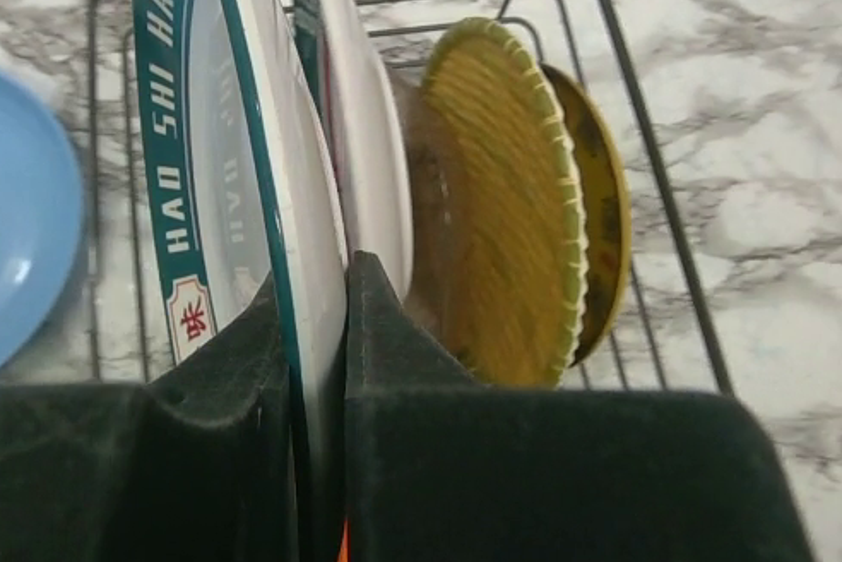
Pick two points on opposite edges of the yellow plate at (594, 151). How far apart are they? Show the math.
Physical span ≈ 10.2 cm
Opposite edges: (580, 87), (607, 331)
Span in pixels = √((607 - 580)² + (331 - 87)²) = 245 px
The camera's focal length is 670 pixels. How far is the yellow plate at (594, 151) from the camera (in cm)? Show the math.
Depth = focal length × physical span / span in pixels = 670 × 10.2 / 245 = 27.9 cm
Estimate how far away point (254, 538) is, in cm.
6.1
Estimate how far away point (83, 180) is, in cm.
39.4
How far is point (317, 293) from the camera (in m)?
0.101
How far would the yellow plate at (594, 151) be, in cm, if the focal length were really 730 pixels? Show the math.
Depth = focal length × physical span / span in pixels = 730 × 10.2 / 245 = 30.4 cm
